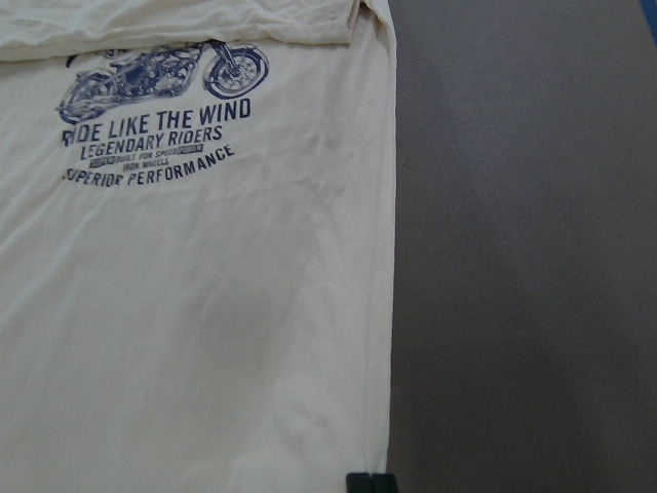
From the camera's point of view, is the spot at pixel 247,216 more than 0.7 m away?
Nope.
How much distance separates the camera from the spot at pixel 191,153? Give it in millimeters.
Approx. 334 mm.
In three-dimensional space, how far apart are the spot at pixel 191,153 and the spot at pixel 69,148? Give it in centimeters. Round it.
Approx. 10 cm.
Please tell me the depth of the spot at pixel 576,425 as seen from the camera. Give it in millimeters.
Approx. 229 mm.
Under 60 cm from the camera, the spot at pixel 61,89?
Yep.
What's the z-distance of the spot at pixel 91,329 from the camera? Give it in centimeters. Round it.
Approx. 29 cm.
